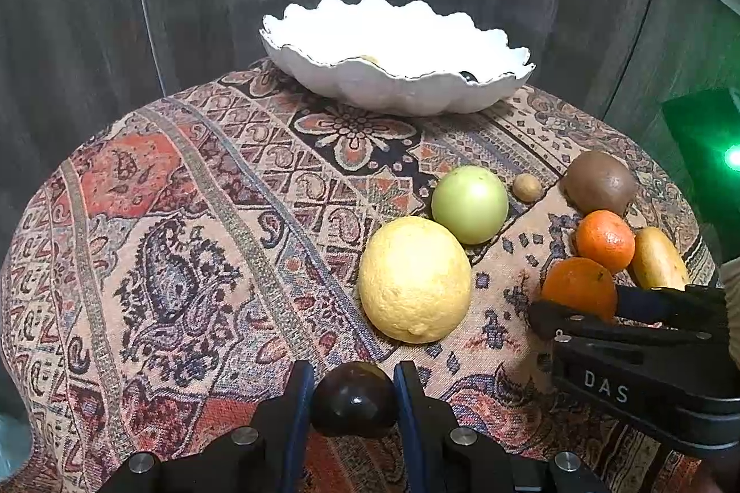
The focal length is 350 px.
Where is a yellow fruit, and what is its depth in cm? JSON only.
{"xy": [415, 269], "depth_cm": 14.3}
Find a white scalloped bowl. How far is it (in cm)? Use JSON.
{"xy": [374, 77], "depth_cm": 22.3}
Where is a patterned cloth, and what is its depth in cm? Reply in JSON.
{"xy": [187, 256], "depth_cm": 19.3}
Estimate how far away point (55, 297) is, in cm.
16.8
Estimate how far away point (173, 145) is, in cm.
25.8
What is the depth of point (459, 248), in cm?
15.7
